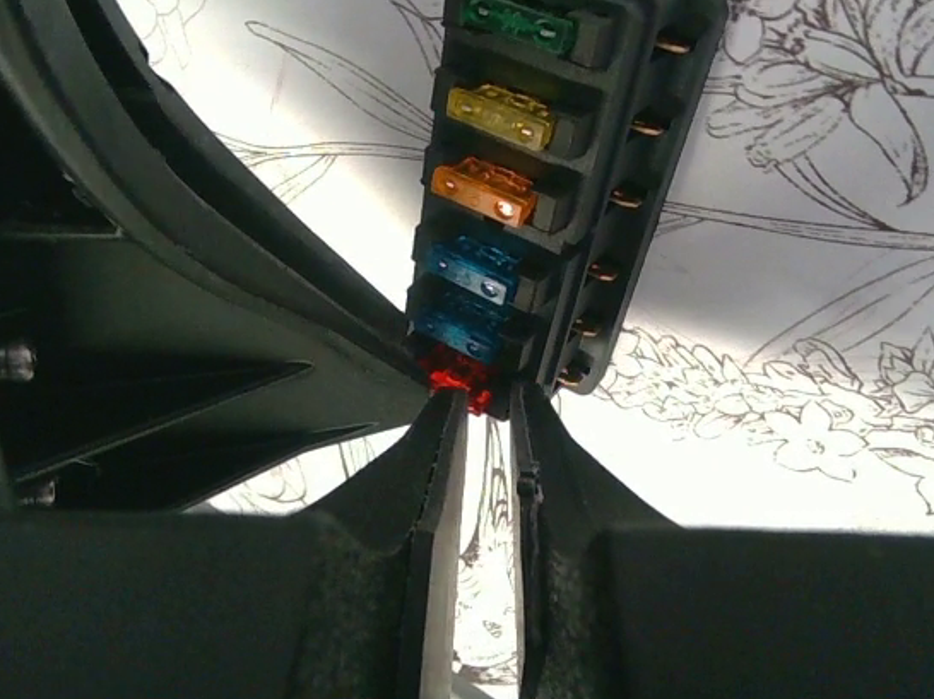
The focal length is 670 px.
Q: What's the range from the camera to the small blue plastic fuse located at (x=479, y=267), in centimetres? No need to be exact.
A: 13 centimetres or so.
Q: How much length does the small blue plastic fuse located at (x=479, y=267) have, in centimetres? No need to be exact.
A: around 2 centimetres
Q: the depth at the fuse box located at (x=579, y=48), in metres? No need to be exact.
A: That's 0.11 metres.
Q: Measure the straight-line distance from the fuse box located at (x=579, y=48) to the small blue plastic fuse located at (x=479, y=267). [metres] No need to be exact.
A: Estimated: 0.04 metres.
